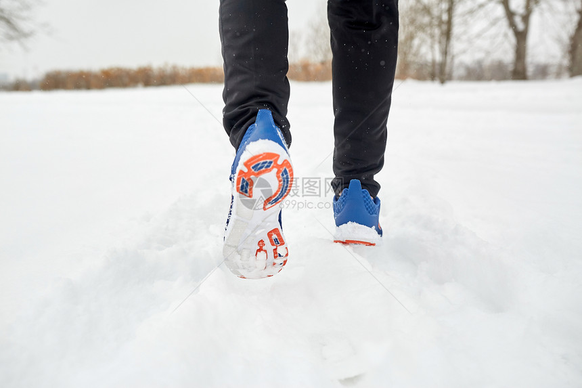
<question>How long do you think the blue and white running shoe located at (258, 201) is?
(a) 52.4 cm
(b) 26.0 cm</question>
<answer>(b) 26.0 cm</answer>
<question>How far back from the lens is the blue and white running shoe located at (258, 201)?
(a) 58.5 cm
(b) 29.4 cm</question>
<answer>(a) 58.5 cm</answer>
